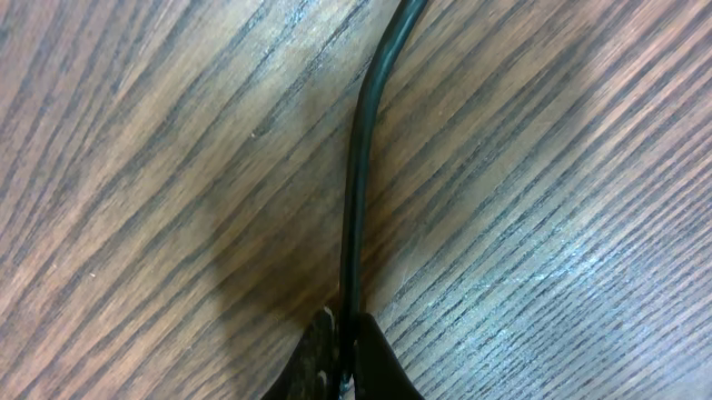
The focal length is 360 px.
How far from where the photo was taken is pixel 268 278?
0.321ft

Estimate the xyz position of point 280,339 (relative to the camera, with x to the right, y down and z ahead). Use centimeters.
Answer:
(-2.1, 4.0, 10.3)

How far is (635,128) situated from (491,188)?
3.5 centimetres

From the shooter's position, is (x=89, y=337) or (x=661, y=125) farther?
(x=89, y=337)

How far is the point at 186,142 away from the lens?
89 mm

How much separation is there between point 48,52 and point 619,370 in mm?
169

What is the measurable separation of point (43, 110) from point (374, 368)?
99 mm

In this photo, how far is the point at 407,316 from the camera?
0.324ft

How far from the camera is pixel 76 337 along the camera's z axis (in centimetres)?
10.7

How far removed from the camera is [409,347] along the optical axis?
10.1cm

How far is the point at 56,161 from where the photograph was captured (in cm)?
9.2

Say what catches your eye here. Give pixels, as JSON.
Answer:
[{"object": "cable", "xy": [362, 167]}]

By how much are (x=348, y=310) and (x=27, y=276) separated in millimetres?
92

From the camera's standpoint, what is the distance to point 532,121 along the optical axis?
0.083 metres

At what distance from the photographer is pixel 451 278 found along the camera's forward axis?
0.095m

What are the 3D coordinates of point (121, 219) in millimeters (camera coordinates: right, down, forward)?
(-62, 6, 96)

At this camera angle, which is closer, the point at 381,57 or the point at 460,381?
the point at 381,57
